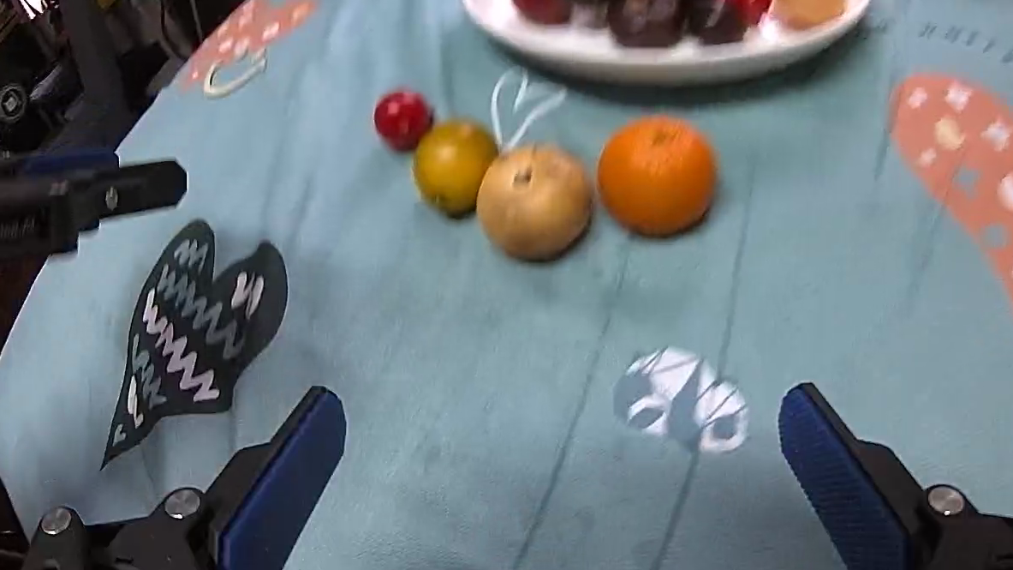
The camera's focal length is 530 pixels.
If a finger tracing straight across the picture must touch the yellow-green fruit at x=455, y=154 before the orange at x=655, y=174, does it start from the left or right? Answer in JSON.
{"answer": "left"}
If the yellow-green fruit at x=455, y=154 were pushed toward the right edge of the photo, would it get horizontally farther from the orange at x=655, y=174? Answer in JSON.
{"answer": "no"}
